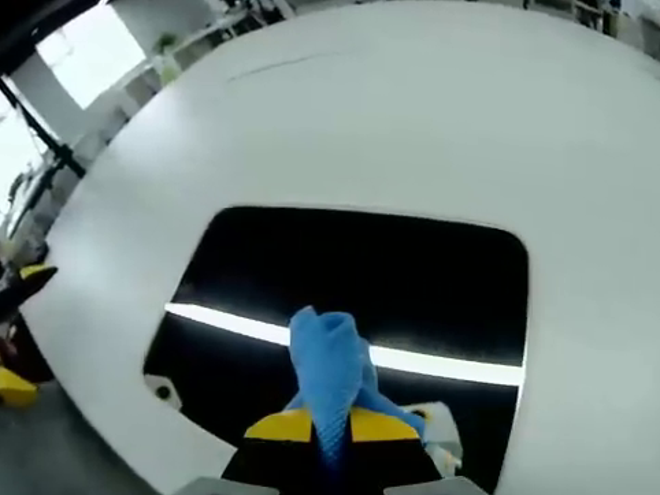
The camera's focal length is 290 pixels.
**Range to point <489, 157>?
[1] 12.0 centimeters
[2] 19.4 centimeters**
[2]

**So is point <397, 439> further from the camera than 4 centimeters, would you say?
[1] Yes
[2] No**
[1]

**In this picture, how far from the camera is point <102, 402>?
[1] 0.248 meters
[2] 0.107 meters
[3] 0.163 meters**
[3]

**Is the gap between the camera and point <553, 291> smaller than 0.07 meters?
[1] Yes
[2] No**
[2]

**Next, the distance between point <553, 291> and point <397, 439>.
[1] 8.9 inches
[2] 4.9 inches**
[2]

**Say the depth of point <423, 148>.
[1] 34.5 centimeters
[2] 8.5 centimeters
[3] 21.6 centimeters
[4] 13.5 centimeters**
[3]

